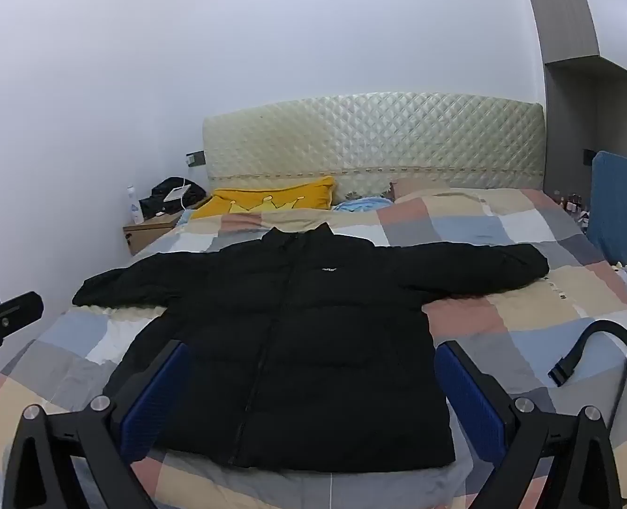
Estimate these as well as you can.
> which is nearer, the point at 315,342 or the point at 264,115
Checking the point at 315,342 against the point at 264,115, the one with less depth is the point at 315,342.
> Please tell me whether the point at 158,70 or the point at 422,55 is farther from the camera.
In this photo, of the point at 158,70 and the point at 422,55, the more distant one is the point at 158,70.
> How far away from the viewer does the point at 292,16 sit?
The z-distance from the camera to the point at 292,16 is 109.6 cm.
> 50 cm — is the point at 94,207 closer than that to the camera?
No
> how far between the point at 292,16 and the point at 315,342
A string stretched from the point at 292,16 to the point at 315,342 would measure 150.5 cm.
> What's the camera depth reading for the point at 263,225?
The distance between the lens and the point at 263,225 is 108.5 cm.
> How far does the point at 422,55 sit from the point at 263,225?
The distance from the point at 263,225 to the point at 422,55 is 109.4 cm.
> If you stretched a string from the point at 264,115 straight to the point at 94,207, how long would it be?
The point at 264,115 and the point at 94,207 are 103.1 cm apart.
